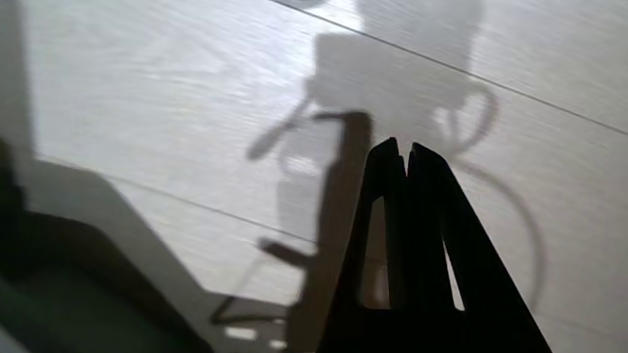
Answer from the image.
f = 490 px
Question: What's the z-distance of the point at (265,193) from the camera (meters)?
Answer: Roughly 0.460 meters

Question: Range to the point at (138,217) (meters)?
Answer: Roughly 0.480 meters

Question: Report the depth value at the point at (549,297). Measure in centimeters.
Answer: Roughly 46.9 centimeters

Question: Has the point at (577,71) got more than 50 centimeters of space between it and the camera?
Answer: No

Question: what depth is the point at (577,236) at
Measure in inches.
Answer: Roughly 17.5 inches

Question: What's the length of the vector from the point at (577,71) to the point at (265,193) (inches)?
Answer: Roughly 11.5 inches

